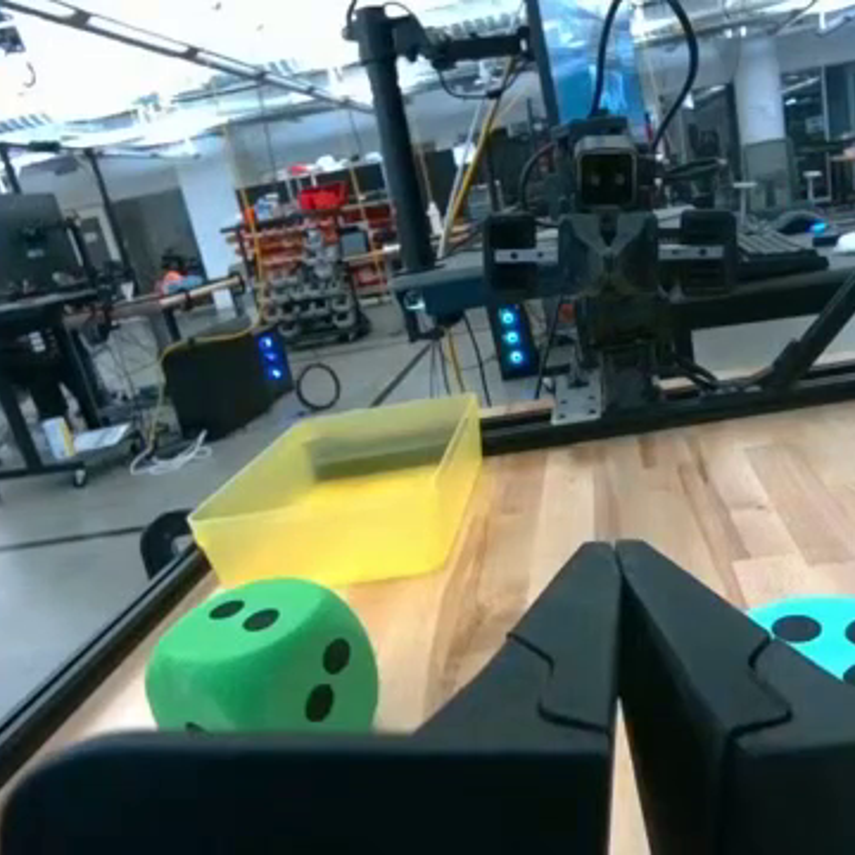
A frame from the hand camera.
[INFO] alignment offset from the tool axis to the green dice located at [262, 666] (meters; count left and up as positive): (0.13, -0.15)
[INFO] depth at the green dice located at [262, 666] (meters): 0.33
